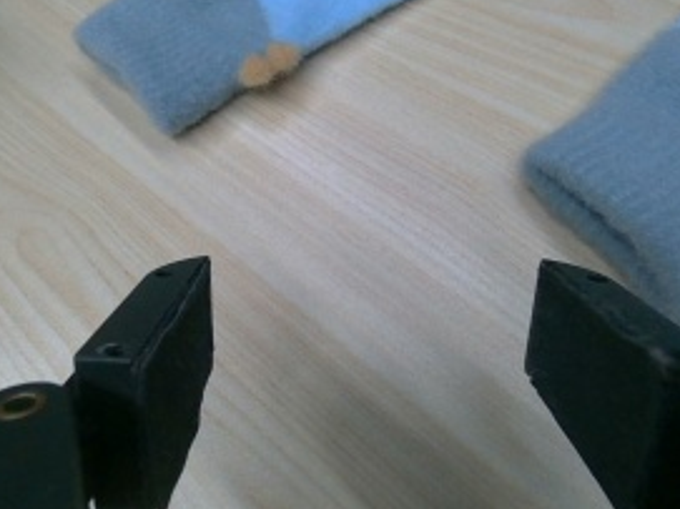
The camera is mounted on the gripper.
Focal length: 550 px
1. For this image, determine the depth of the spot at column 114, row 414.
0.065 meters
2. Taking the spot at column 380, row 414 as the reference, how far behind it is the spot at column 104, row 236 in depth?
0.029 meters
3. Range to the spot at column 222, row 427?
0.127 meters
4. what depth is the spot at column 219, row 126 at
0.165 meters
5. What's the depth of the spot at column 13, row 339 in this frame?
0.142 meters
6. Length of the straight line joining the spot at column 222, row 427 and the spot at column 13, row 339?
0.065 meters
